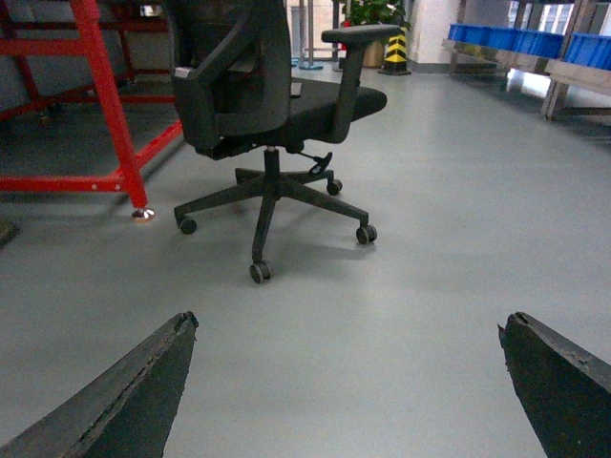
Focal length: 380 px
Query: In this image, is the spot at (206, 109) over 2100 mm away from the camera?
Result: No
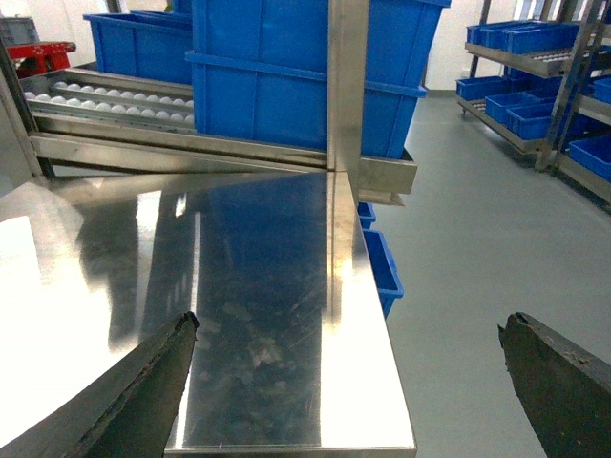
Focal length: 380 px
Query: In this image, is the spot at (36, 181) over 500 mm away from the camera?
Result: Yes
